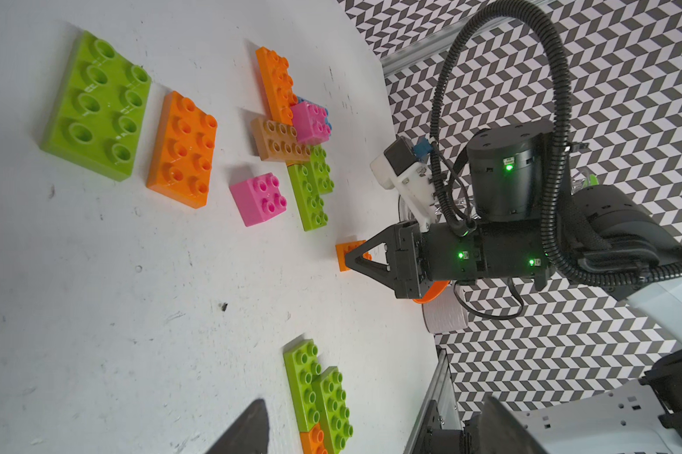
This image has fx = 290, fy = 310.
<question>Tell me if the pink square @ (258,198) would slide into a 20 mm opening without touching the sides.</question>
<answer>no</answer>
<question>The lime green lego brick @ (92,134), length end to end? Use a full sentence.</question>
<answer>Physically, the lime green lego brick @ (92,134) is about 64 mm in length.</answer>
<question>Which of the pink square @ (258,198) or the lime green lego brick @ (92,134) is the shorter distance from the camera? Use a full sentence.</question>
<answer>In this photo, of the pink square @ (258,198) and the lime green lego brick @ (92,134), the one closer to the camera is the lime green lego brick.</answer>
